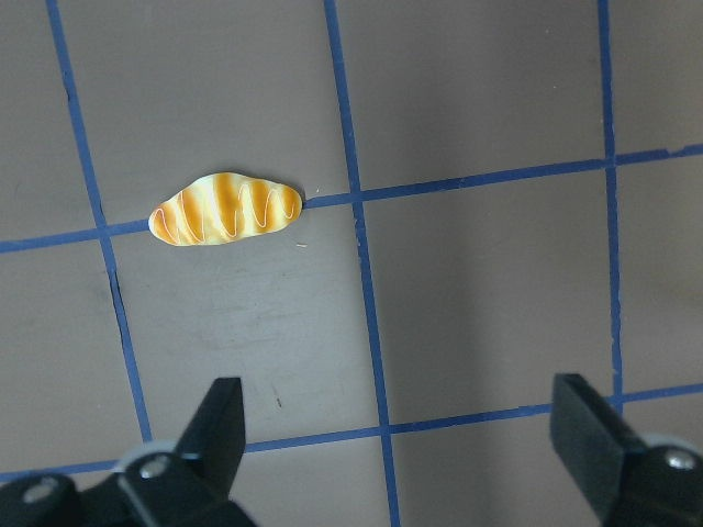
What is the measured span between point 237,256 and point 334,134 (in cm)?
14.6

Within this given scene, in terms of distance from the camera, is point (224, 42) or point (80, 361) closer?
point (224, 42)

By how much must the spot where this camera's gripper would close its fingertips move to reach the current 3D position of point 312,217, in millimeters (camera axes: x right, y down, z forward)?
(-57, -80, 323)

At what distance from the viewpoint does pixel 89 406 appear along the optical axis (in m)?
0.51

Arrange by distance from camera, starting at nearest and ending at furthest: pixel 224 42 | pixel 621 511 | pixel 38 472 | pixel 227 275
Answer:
pixel 621 511 < pixel 224 42 < pixel 227 275 < pixel 38 472

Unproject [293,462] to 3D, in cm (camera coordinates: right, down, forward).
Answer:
(-6.9, 20.7, 52.8)

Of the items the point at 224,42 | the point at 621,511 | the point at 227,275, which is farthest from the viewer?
the point at 227,275

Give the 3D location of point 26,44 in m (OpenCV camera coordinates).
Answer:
(-0.293, -0.191, 0.448)

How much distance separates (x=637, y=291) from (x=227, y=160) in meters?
0.41

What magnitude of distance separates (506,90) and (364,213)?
17.1 cm

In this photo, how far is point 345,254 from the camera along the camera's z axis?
1.606 feet

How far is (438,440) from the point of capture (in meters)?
0.53

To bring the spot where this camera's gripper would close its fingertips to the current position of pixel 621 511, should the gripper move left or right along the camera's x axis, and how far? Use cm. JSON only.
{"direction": "right", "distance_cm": 2.9}

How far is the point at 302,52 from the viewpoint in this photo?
45.5cm

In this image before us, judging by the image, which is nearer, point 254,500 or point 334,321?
point 334,321

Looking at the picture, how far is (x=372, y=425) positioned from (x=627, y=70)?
41.4 cm

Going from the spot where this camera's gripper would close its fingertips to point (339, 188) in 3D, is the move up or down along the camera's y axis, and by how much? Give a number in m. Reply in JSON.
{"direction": "up", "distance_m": 0.107}

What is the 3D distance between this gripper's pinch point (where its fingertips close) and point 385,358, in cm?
35.5

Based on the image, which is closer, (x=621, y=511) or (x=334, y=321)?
(x=621, y=511)

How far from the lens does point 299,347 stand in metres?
0.51

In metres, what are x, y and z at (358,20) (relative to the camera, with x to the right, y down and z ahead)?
(-0.002, -0.213, 0.451)

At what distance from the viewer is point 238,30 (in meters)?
0.45

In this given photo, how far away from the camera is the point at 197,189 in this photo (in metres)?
0.45

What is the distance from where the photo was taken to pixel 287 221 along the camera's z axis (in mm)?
461

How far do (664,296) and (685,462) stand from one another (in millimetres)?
473

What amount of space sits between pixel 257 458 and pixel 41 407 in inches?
8.69

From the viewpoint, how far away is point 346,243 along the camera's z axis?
48.7 centimetres
